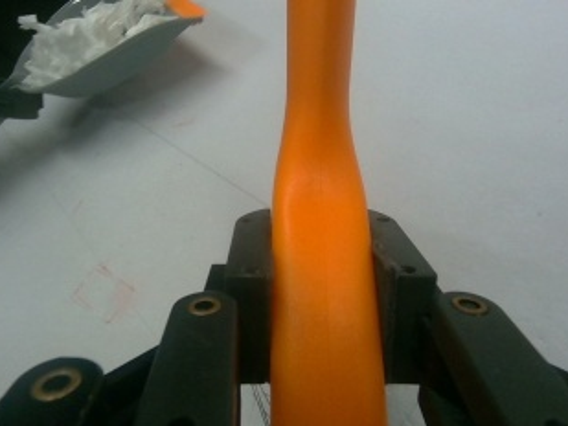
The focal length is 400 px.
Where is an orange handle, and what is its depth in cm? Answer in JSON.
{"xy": [328, 357], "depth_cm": 7.3}
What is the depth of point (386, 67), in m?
0.256
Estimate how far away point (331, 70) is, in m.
0.095
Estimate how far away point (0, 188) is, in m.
0.361
